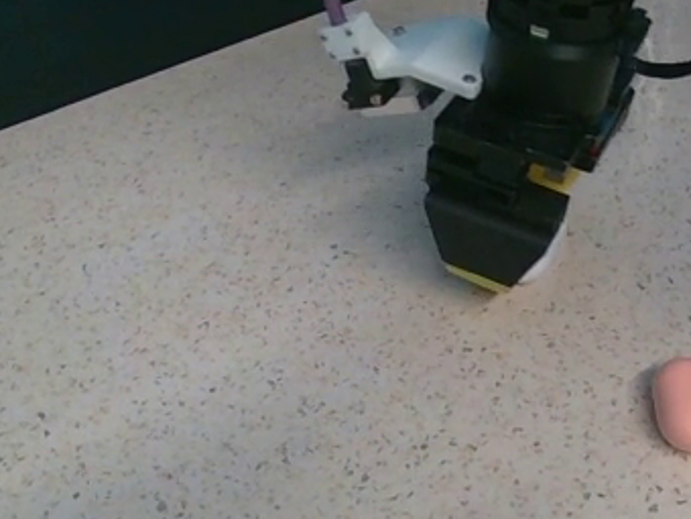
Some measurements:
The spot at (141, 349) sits 402 mm from the camera.
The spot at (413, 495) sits 320 mm from the camera.
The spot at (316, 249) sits 444 mm from the camera.
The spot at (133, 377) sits 389 mm from the camera.
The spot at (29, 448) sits 364 mm from the camera.
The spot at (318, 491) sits 328 mm from the camera.
